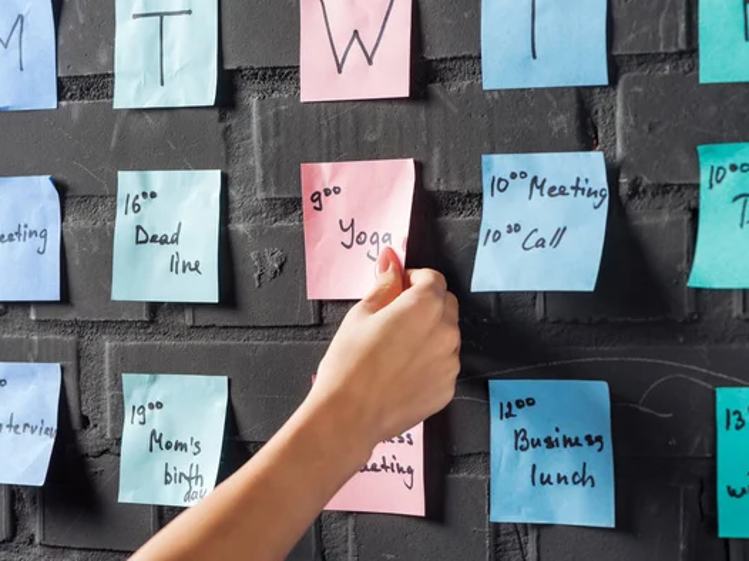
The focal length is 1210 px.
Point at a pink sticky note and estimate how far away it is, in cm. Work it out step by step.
Pixel: (353, 222)
Opposite edges: (321, 299), (379, 161)
Span in pixels = sqrt((379 - 321)^2 + (299 - 161)^2) = 150 px
Real span: about 8.2 cm
Distance from the camera = focal length * real span / span in pixels = 1210 * 8.2 / 150 = 66.1 cm
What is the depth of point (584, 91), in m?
0.638
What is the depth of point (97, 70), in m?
0.694
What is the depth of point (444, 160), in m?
0.655
